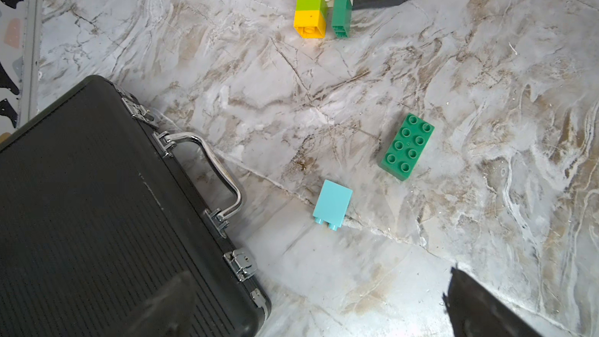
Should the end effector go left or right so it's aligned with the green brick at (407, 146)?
right

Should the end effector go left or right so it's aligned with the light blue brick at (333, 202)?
right

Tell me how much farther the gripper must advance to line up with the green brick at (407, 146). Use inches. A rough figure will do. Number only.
7

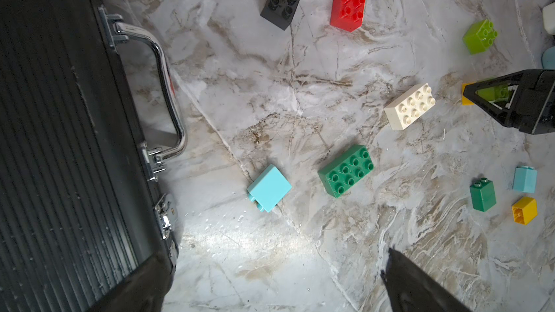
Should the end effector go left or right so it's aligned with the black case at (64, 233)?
left

